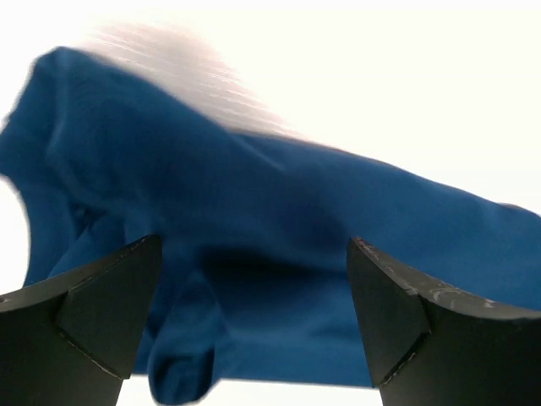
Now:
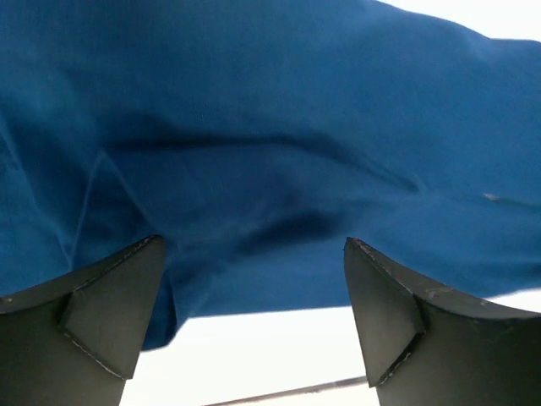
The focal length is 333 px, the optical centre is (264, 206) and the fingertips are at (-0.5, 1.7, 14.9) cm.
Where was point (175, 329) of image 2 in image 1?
[209, 386]
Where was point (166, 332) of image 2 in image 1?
[199, 386]
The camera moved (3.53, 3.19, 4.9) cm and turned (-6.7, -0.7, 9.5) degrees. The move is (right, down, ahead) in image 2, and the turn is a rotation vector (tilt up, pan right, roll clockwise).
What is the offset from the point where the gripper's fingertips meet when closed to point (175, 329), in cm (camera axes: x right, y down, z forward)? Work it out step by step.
In image 1: (209, 386)
Lens distortion: small
Corrected for the turn = (209, 386) rotated by (6.7, 0.7, -9.5) degrees = (242, 344)
Shift in x = 242 - 175 = 67 px
Pixels from centre = 242 - 264 = -22 px
Depth = (focal length * move right - pixels from centre * move ahead) / shift = (333 * 3.53 - (-22) * 4.9) / 67 = (1175.49 - (-107.8)) / 67 = 1283.29 / 67 = 19.2 cm
Right of the camera = (x - centre x) * depth / focal length = (175 - 264) * 19.2 / 333 = -5.1 cm
Down from the camera = (y - centre y) * depth / focal length = (329 - 206) * 19.2 / 333 = 7.1 cm
From the fingertips = (right, down, depth) - fingertips = (-5.1, 7.1, 19.2) - (-0.5, 1.7, 14.9) = (-4.6, 5.4, 4.3) cm
Between the fingers? no
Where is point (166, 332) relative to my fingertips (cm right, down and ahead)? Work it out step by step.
In image 1: (199, 386)
Lens distortion: small
Corrected for the turn = (199, 386) rotated by (6.7, 0.7, -9.5) degrees = (232, 346)
Shift in x = 232 - 166 = 66 px
Pixels from centre = 232 - 264 = -32 px
Depth = (focal length * move right - pixels from centre * move ahead) / shift = (333 * 3.53 - (-32) * 4.9) / 66 = (1175.49 - (-156.8)) / 66 = 1332.29 / 66 = 20.2 cm
Right of the camera = (x - centre x) * depth / focal length = (166 - 264) * 20.2 / 333 = -5.9 cm
Down from the camera = (y - centre y) * depth / focal length = (332 - 206) * 20.2 / 333 = 7.6 cm
From the fingertips = (right, down, depth) - fingertips = (-5.9, 7.6, 20.2) - (-0.5, 1.7, 14.9) = (-5.4, 5.9, 5.3) cm
Between the fingers? no
